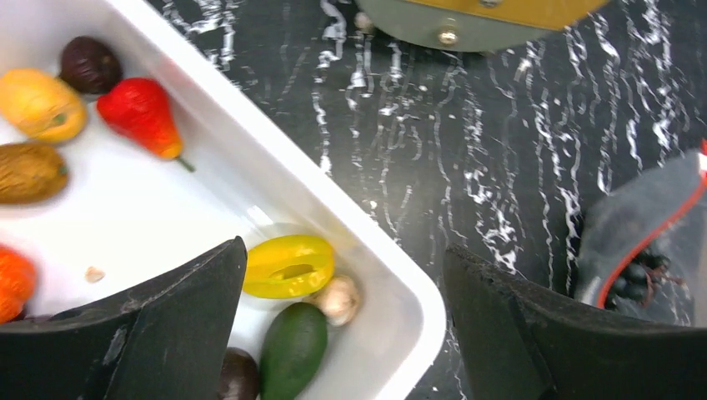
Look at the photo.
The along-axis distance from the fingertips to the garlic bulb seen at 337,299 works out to 7 cm.
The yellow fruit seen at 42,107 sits 31 cm from the gripper's fingertips.
